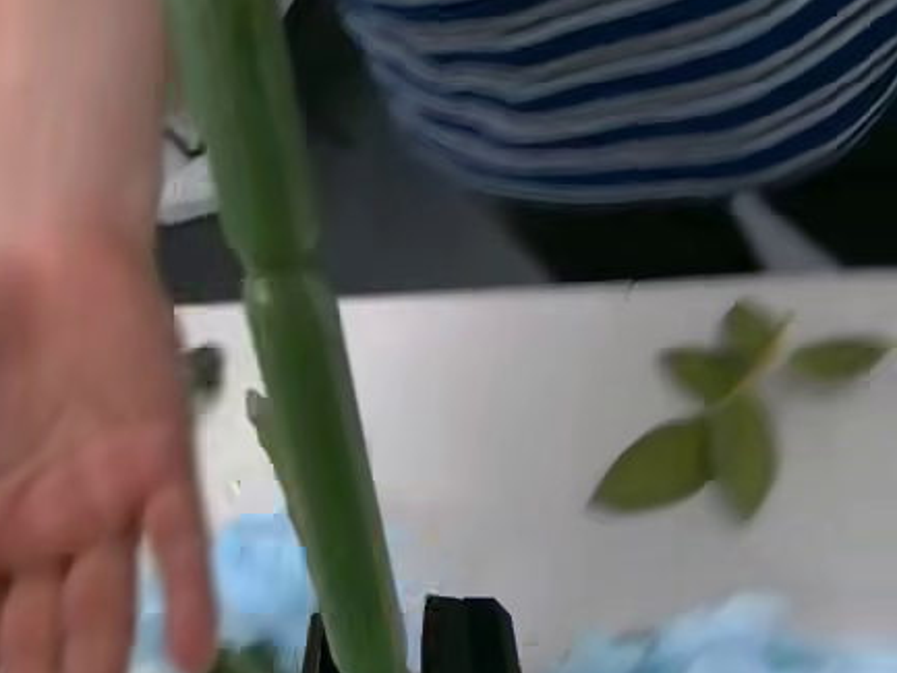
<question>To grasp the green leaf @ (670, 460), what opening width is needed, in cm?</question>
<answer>3.8</answer>
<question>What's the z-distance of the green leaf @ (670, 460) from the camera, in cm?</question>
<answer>42.4</answer>
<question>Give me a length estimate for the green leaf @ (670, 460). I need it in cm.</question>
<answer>5.7</answer>
